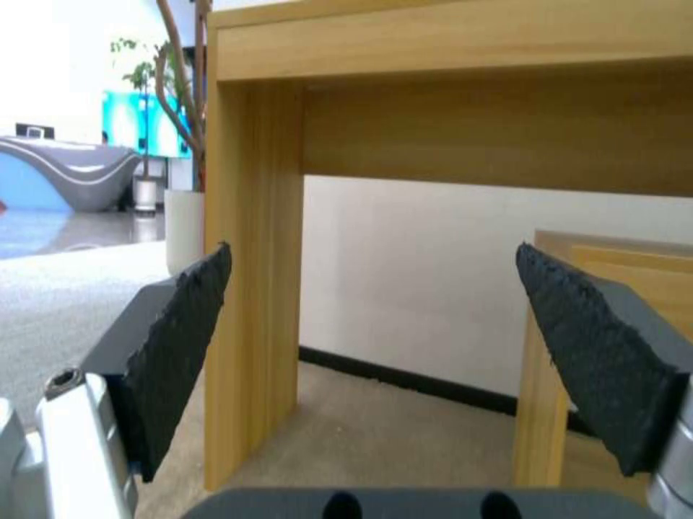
[INFO] pixel (x=287, y=407) or pixel (x=676, y=143) farther away: pixel (x=287, y=407)
[INFO] pixel (x=663, y=161) observed depth (cm): 69.4
[INFO] depth at pixel (x=334, y=166) (cm): 97.0
